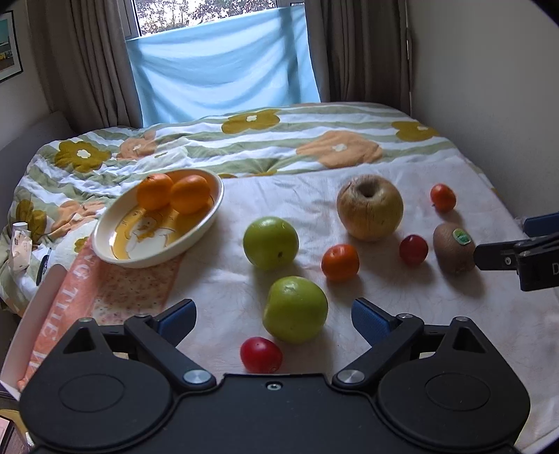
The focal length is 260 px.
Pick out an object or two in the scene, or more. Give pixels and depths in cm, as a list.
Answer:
- large yellow-brown apple [370,207]: 24.1 cm
- cream bowl [115,240]: 32.6 cm

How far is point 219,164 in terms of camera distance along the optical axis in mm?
854

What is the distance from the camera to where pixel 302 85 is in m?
1.40

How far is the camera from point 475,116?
0.71 meters

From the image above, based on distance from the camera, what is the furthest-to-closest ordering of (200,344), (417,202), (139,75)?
(139,75), (417,202), (200,344)

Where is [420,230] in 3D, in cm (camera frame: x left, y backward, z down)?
(-17.7, -27.8, -1.5)

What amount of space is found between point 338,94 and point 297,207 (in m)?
1.34

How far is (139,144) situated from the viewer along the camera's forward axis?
3.674 ft

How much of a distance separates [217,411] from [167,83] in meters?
1.76

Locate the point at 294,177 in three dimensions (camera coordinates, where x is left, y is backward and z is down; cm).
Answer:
(-3.1, -38.3, -9.8)

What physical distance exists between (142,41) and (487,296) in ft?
6.12

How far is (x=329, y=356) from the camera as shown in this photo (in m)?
0.20

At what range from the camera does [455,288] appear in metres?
0.22

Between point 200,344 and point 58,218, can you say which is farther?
point 58,218

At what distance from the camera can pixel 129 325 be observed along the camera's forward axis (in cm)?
8.5

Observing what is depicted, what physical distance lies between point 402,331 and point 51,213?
1.13 meters

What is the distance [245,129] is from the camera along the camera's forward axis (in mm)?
1019

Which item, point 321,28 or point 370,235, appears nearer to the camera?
point 370,235
